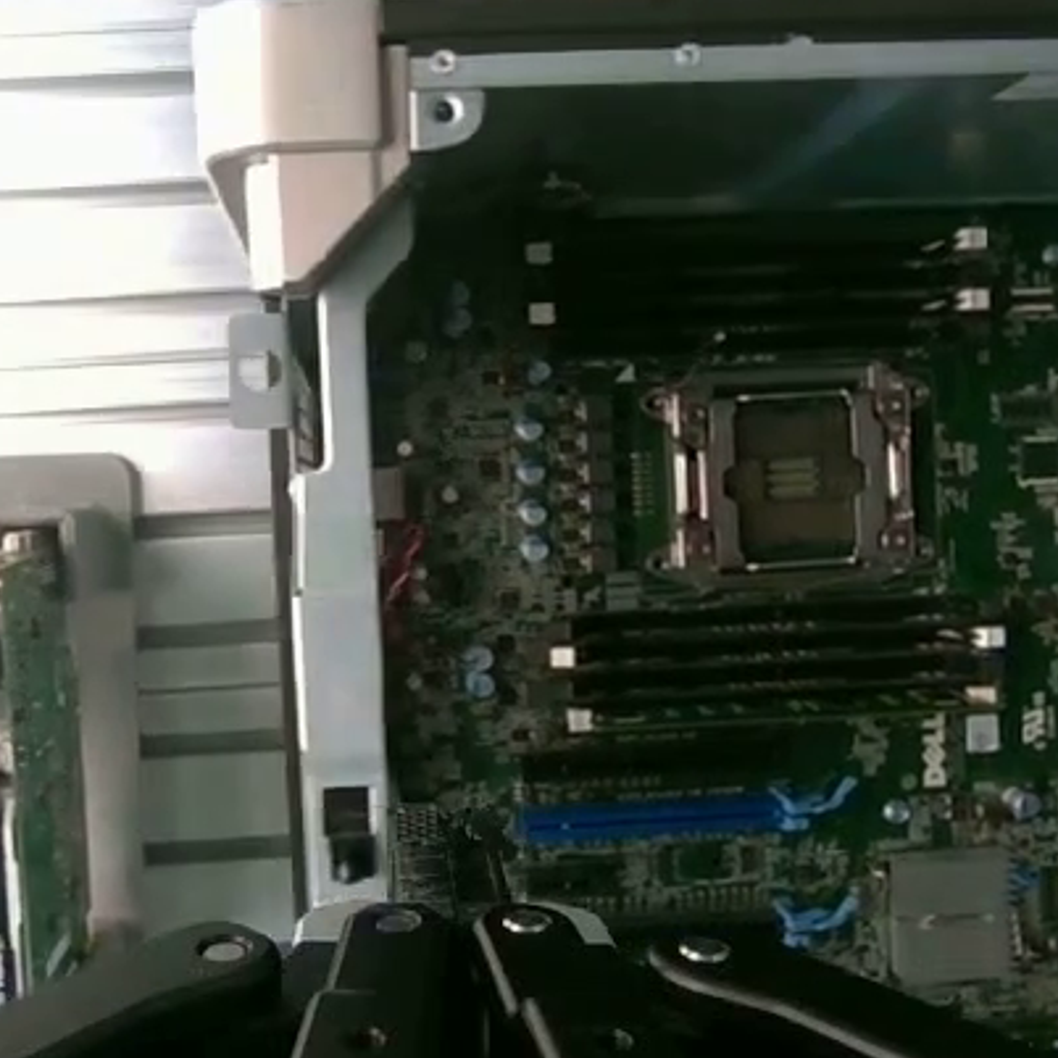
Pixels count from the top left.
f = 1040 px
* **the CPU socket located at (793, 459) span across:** 3 inches
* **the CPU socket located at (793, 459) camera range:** 14 inches
